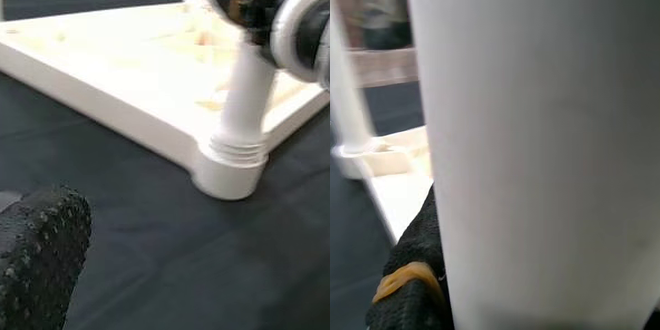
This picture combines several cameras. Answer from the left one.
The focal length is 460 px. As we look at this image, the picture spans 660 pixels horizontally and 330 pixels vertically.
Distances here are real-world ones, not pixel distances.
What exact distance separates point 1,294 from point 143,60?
1.759ft

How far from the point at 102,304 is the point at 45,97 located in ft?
0.86

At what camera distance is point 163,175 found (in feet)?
1.22

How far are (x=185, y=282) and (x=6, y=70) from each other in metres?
0.31

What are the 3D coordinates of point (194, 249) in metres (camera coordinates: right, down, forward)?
(0.020, 0.056, 0.300)

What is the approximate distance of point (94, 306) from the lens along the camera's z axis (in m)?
0.24

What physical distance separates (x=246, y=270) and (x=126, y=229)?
0.275 ft

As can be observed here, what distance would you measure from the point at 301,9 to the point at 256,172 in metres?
0.14

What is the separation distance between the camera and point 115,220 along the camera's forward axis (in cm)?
31.1

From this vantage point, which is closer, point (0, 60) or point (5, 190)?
point (5, 190)

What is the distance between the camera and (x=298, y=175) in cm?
41.7

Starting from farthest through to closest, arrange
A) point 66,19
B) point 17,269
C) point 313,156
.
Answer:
point 66,19
point 313,156
point 17,269

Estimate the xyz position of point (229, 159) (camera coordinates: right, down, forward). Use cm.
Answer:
(5.0, -0.4, 34.6)

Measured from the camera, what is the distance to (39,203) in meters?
0.09

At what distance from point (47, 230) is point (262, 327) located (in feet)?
0.67

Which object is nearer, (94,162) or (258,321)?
(258,321)

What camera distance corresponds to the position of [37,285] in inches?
2.87

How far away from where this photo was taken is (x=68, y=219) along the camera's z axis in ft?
0.29

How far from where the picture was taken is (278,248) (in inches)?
12.50

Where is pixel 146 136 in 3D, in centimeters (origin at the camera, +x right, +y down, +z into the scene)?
(-1.5, -2.5, 40.0)

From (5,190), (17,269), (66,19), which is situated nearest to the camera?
(17,269)

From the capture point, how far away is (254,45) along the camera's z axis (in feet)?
0.99

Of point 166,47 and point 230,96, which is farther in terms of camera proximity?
point 166,47
